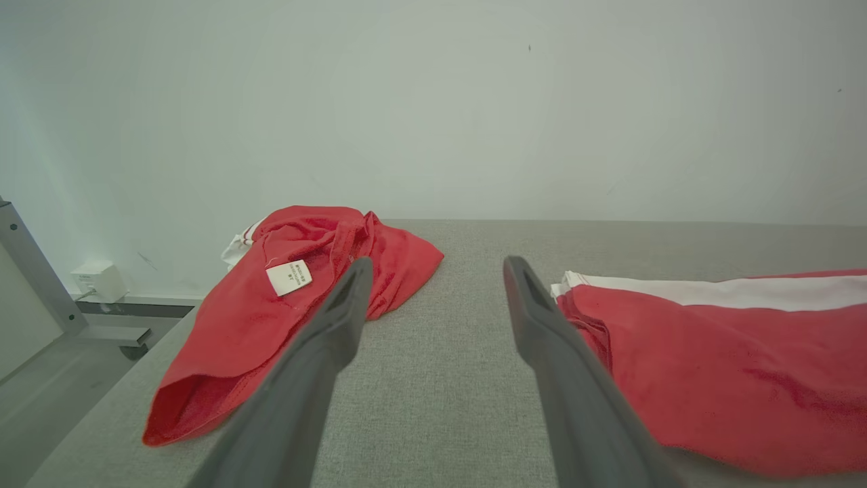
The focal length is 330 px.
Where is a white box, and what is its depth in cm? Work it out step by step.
Position in the image: (98, 281)
Opposite edges: (82, 293), (119, 271)
Apparent size = sqrt((119 - 82)^2 + (293 - 271)^2) = 43 px
Physical size: about 10.4 cm
Distance = focal length * physical size / apparent size = 330 * 10.4 / 43 = 79.8 cm
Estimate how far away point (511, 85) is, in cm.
56.9
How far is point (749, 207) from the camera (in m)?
0.634
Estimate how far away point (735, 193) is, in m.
0.626
